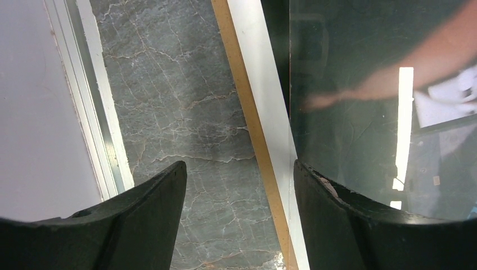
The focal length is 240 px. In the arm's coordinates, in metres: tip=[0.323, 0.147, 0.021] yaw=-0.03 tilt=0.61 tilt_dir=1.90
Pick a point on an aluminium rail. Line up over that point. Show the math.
Aluminium rail: pixel (93, 101)
Spot straight below the gripper: (243, 159)
Error right in the picture ≈ -0.124 m
Error up in the picture ≈ 0.030 m
Picture right, in the arm's axes = (cos(yaw), sin(yaw)) = (cos(-0.03), sin(-0.03)) = (1.000, -0.030)
Picture up, in the arm's axes = (-sin(yaw), cos(yaw)) = (0.030, 1.000)
Move = error right × picture right + error up × picture up = -0.124 × (1.000, -0.030) + 0.030 × (0.030, 1.000) = (-0.123, 0.034) m
Target = tip + move = (0.323, 0.147) + (-0.123, 0.034) = (0.200, 0.181) m
Distance to move = √((-0.123)² + 0.034²) = 0.128 m
Lined up already (within 0.02 m)? 0.128 ≥ 0.02, so no
